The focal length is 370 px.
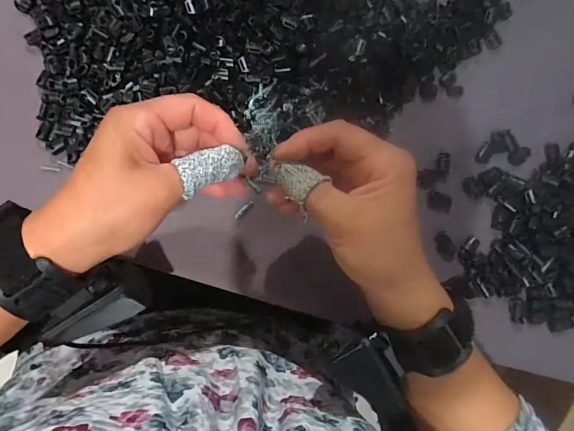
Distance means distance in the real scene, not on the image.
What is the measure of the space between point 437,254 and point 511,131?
0.148 metres

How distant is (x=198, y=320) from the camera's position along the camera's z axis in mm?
397

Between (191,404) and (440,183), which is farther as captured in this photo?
(440,183)

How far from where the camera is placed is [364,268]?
0.746 feet

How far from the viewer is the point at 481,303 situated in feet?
1.147

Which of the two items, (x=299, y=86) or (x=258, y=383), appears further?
(x=299, y=86)

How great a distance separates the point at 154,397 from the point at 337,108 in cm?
25.7

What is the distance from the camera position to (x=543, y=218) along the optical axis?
1.167 feet

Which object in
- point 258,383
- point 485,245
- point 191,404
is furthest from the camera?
point 485,245

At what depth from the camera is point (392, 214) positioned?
22.4 cm

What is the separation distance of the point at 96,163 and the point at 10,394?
0.272 m

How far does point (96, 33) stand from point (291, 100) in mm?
177

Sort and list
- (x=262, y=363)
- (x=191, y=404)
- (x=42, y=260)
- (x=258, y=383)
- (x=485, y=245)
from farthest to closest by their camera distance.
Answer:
(x=485, y=245) > (x=262, y=363) > (x=258, y=383) > (x=191, y=404) > (x=42, y=260)

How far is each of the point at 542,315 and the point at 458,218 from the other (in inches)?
4.47

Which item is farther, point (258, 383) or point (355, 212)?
point (258, 383)

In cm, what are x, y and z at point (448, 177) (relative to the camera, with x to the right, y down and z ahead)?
(15.1, -3.6, 36.1)

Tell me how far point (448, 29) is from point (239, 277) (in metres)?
0.312

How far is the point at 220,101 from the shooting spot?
1.072 ft

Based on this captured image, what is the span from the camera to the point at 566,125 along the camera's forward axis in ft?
1.278

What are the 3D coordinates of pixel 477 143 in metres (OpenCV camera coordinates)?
(0.182, -0.069, 0.373)

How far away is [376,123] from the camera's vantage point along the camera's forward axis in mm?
348

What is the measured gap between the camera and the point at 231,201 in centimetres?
31.9

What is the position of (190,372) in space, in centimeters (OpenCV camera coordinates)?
(-6.9, 11.1, 26.1)
